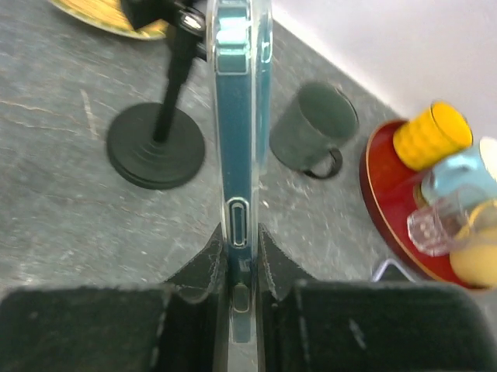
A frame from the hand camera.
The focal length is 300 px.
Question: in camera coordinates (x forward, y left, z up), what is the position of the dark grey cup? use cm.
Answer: (35.7, -6.3, 7.0)

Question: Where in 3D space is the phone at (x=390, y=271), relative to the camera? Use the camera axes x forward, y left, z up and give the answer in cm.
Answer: (40.0, -19.1, -11.3)

